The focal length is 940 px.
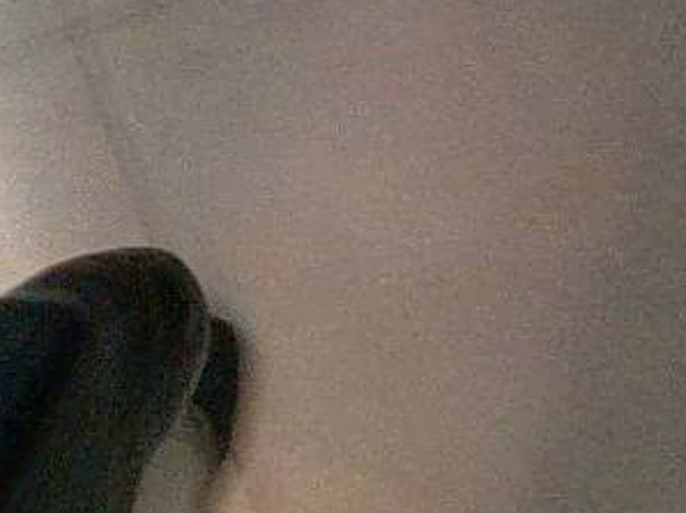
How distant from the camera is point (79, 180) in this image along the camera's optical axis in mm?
626

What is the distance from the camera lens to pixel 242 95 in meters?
0.623

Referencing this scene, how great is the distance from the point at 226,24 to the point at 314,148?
10.1 cm

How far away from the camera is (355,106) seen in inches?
24.57

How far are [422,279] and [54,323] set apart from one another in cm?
56.2

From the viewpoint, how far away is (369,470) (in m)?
0.642

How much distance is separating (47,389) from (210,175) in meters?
0.563

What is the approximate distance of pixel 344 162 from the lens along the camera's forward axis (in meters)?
0.625

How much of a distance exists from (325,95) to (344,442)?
236 mm

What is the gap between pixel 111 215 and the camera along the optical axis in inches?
24.66

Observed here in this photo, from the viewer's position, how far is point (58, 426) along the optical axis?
69 mm

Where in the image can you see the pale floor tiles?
(473,90)

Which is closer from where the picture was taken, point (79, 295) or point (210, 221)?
point (79, 295)

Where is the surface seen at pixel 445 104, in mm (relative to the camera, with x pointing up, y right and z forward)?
(103, 70, 625)

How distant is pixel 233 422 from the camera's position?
2.104 feet

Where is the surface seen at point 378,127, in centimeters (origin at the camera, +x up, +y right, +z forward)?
(8.7, 2.5, 62.5)
